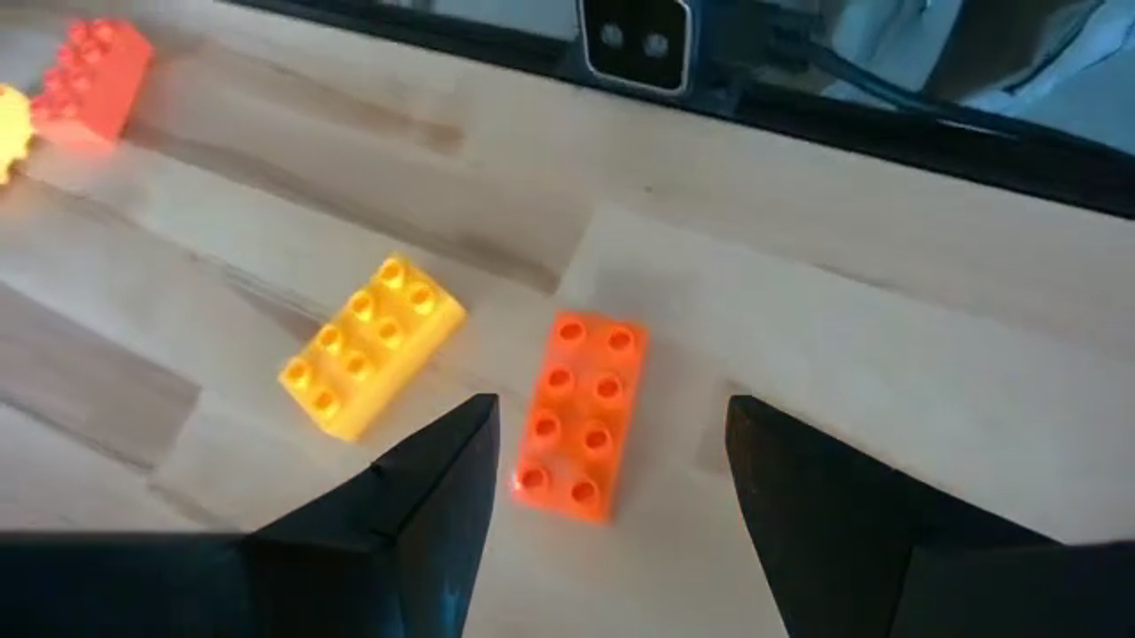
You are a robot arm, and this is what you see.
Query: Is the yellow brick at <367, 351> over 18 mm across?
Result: Yes
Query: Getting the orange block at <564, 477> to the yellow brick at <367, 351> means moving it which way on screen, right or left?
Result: left
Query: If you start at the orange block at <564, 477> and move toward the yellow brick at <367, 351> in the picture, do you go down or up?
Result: up
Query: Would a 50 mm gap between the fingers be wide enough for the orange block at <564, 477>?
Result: Yes
